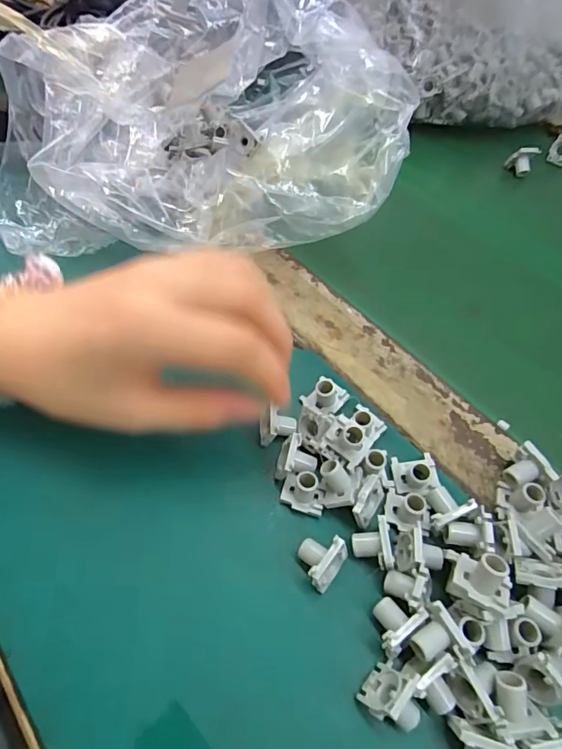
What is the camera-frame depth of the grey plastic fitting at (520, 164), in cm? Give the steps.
Edge pixels: (538, 147), (514, 176)
Physical size across the view ≈ 3.0 cm
Apparent size = √((538 - 514)² + (176 - 147)²) = 38 px
Focal length ≈ 470 px
Depth = focal length · physical size / apparent size = 470 · 3.0 / 38 = 37.1 cm
